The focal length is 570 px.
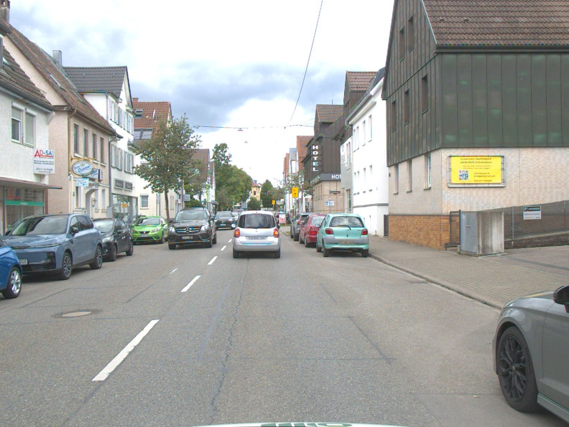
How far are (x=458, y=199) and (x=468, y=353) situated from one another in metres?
14.8

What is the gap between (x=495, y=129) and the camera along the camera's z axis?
809 inches

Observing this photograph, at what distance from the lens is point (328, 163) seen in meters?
56.3

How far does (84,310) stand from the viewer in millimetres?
9722

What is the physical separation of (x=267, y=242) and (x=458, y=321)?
10981 mm

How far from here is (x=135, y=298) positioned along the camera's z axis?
10946 mm

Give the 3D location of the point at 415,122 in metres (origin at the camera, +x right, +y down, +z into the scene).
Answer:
(5.36, -3.53, 23.55)

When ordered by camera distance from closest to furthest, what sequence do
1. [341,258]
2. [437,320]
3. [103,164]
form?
[437,320], [341,258], [103,164]

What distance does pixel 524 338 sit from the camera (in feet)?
15.0

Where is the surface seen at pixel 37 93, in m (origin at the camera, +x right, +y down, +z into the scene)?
(-10.56, -4.89, 24.36)

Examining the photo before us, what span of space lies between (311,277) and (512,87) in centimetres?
1137

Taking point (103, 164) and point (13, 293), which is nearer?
point (13, 293)

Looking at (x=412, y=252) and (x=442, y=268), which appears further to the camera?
(x=412, y=252)

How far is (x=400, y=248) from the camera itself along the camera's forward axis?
914 inches

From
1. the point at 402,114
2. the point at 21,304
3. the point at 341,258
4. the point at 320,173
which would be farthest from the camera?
the point at 320,173

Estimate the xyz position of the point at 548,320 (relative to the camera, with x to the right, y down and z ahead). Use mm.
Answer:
(1936, 743, 4241)

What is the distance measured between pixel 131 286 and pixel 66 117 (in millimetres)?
17870

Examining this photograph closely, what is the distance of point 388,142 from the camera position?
28285mm

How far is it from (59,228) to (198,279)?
6.33m

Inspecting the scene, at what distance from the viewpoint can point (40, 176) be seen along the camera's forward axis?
24.1m

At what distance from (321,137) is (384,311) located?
157 ft

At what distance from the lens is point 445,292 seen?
38.2 feet

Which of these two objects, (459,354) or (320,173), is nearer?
(459,354)
